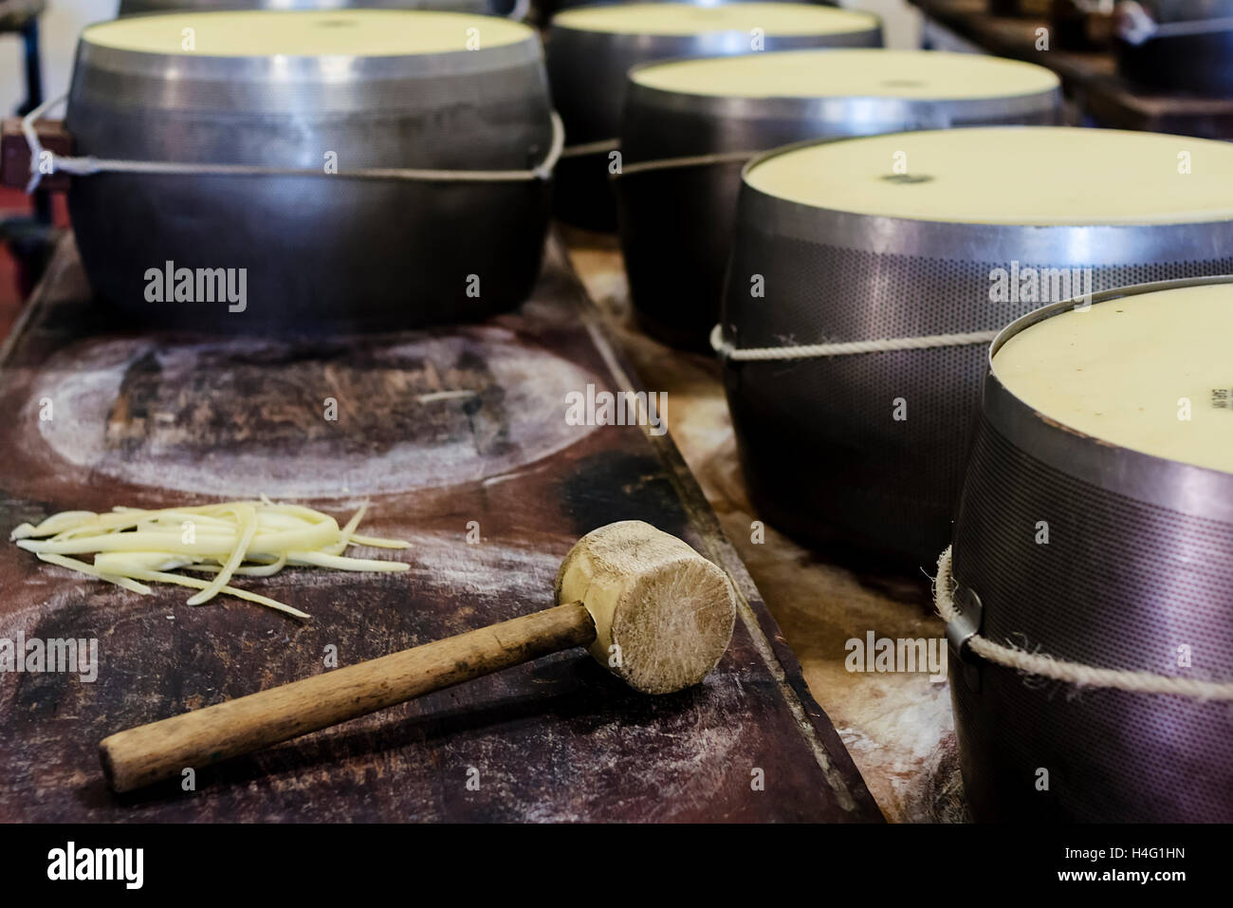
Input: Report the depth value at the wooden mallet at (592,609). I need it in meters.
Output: 1.228 meters
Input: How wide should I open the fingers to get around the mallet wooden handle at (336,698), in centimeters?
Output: 2.7 centimeters
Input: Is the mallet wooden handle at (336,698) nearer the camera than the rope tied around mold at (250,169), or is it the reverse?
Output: the mallet wooden handle
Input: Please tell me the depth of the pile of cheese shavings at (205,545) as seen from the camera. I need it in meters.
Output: 1.387 meters
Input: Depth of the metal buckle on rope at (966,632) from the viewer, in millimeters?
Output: 1147 millimeters
